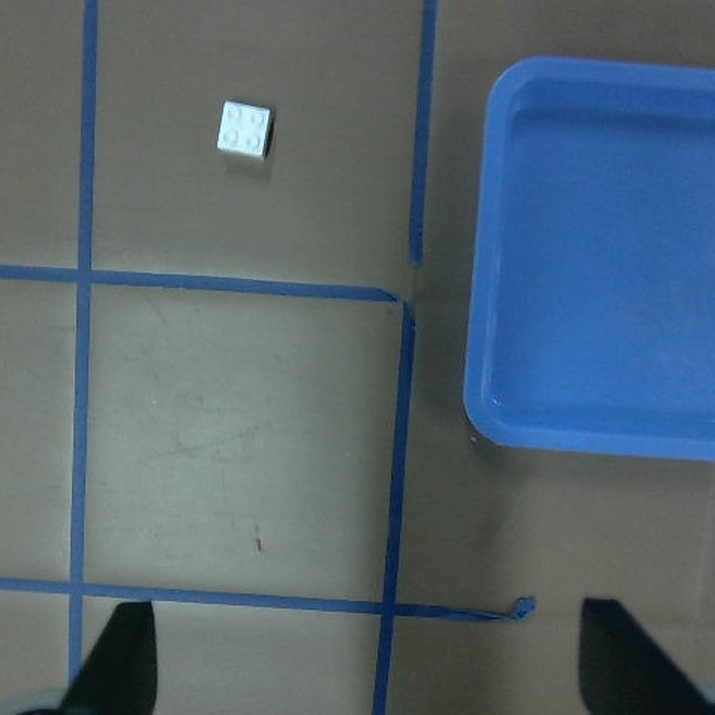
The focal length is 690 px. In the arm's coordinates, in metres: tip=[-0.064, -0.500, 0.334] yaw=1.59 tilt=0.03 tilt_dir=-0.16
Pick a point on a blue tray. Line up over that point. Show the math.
Blue tray: pixel (631, 311)
Going straight down, the gripper lands at: (337, 369)
Offset right in the picture ≈ 0.215 m
Offset up in the picture ≈ 0.041 m
Picture right, in the arm's axes = (cos(yaw), sin(yaw)) = (cos(1.59), sin(1.59)) = (-0.019, 1.000)
Picture up, in the arm's axes = (-sin(yaw), cos(yaw)) = (-1.000, -0.019)
Move = offset right · picture right + offset up · picture up = 0.215 · (-0.019, 1.000) + 0.041 · (-1.000, -0.019) = (-0.045, 0.214) m
New position = tip + move = (-0.064, -0.500) + (-0.045, 0.214) = (-0.109, -0.286) m
Length of the move = √((-0.045)² + 0.214²) = 0.219 m
Lined up to begin with (within 0.02 m)? 0.219 ≥ 0.02, so no
